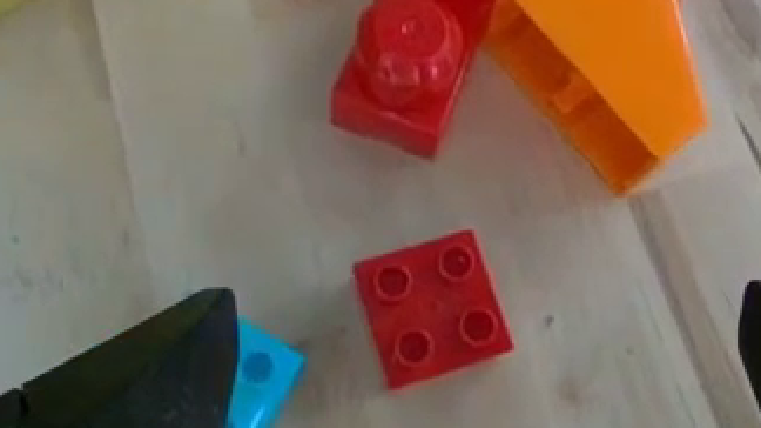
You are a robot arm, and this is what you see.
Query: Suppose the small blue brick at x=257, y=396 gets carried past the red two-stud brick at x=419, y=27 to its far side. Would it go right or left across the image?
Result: Right
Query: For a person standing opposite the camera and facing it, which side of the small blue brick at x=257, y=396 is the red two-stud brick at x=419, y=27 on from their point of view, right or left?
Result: Left
